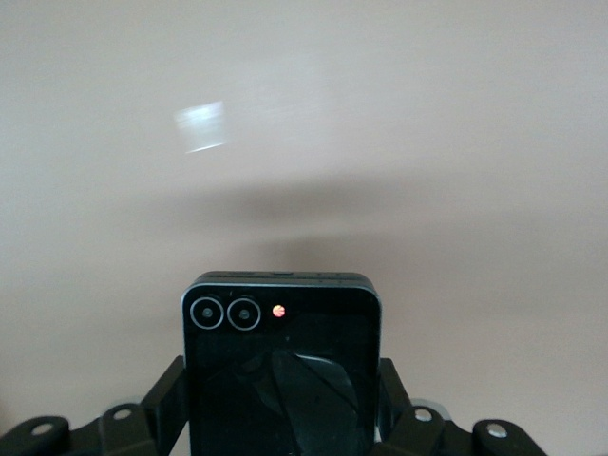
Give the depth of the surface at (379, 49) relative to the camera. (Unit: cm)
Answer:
Roughly 26 cm.
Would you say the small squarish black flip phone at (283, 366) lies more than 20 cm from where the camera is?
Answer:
no
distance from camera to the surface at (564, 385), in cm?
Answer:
Close to 32 cm.
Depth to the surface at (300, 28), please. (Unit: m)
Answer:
Somewhere near 0.25 m.
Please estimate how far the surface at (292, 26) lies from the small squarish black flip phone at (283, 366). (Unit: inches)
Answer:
Around 9 in, point to point.
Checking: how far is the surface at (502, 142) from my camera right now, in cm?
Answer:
Looks like 28 cm.
